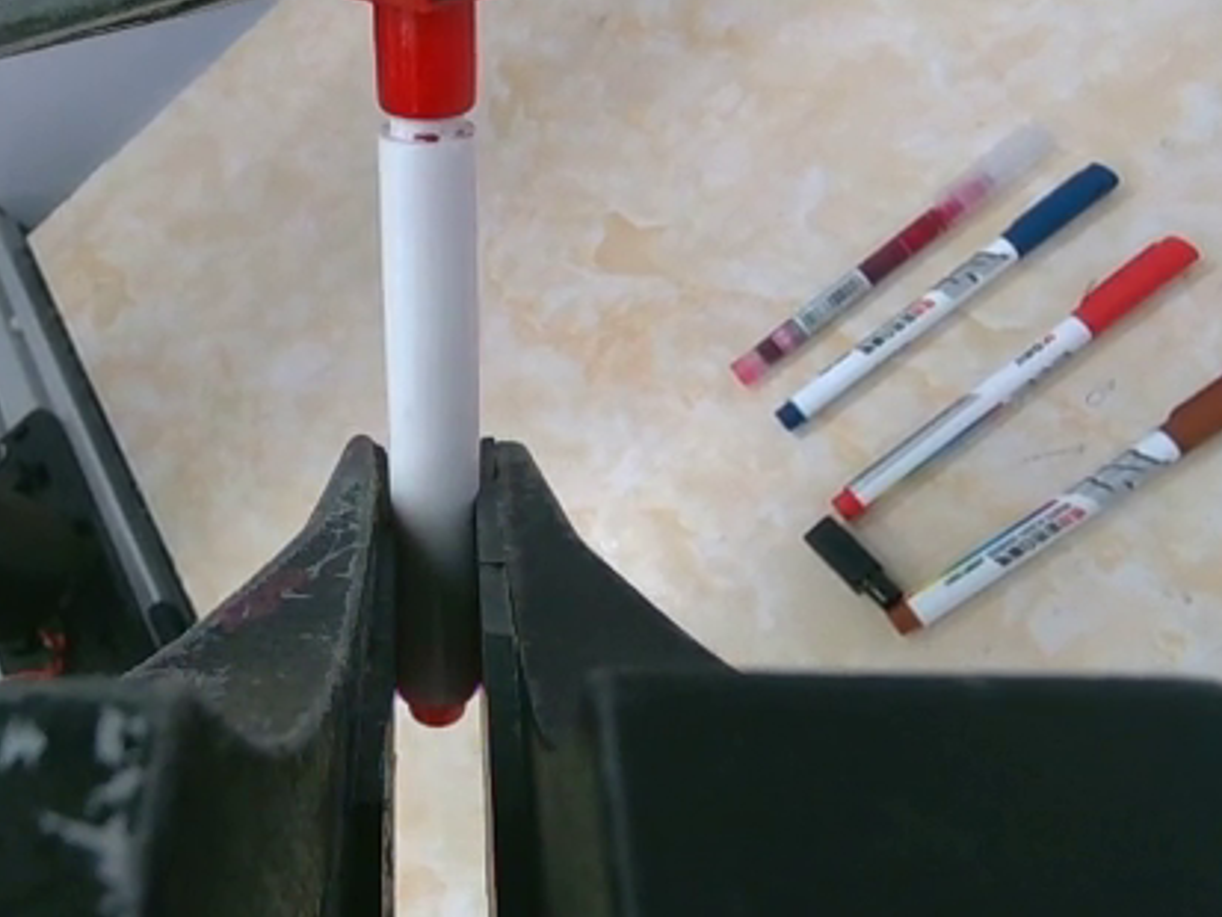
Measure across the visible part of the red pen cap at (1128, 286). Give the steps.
True size: about 4.1 cm
Edges: (1083, 321), (1187, 242)
Size in the image = sqrt((1187 - 1083)^2 + (321 - 242)^2) = 131 px
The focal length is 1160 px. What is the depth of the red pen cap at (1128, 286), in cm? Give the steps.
Depth = focal length * true size / size in the image = 1160 * 4.1 / 131 = 36.3 cm
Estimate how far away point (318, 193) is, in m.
0.60
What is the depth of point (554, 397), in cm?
46.8
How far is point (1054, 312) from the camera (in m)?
0.39
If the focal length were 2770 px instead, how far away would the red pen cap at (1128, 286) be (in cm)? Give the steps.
Depth = focal length * true size / size in the image = 2770 * 4.1 / 131 = 86.7 cm
